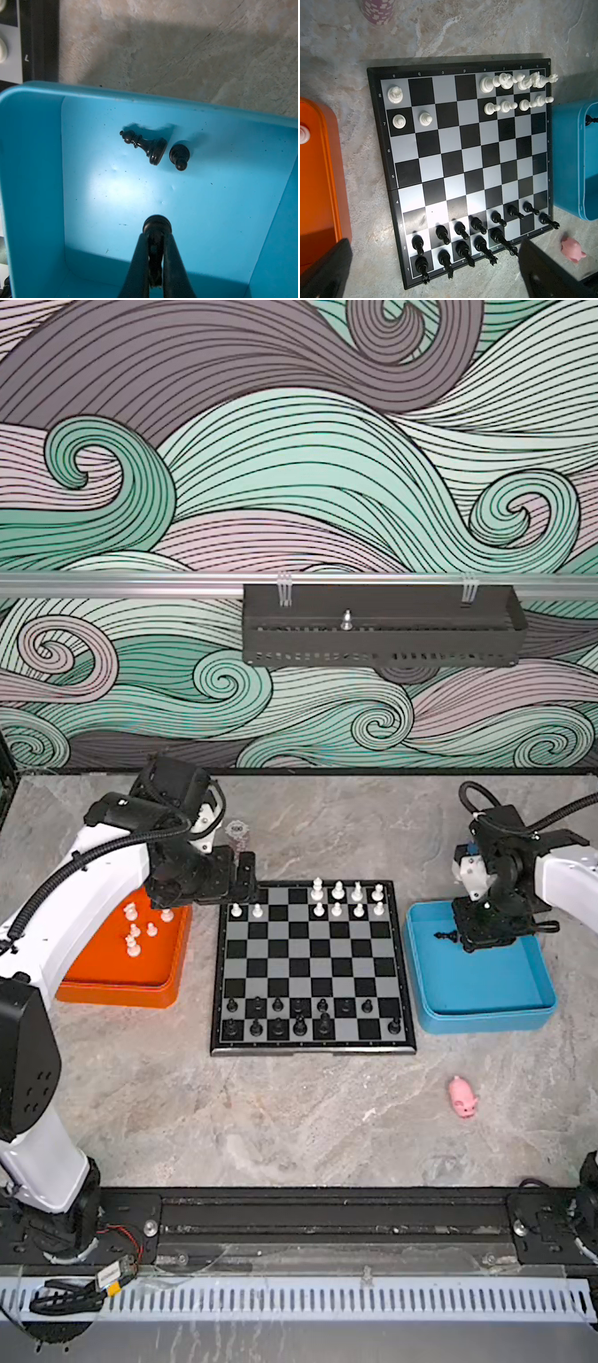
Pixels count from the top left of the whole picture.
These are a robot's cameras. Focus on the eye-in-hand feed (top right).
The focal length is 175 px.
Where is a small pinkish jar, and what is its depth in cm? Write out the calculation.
Location: (378, 6)
Endpoints: (362, 5), (393, 6)
Size in the image = √((393 − 362)² + (6 − 5)²) = 31 px
Actual size ≈ 3.3 cm
Depth = focal length × actual size ÷ size in the image = 175 × 3.3 ÷ 31 = 18.6 cm
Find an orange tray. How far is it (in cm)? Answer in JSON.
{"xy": [310, 216], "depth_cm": 21.2}
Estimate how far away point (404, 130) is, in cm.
22.2
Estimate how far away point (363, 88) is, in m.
0.22
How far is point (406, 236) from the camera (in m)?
0.24
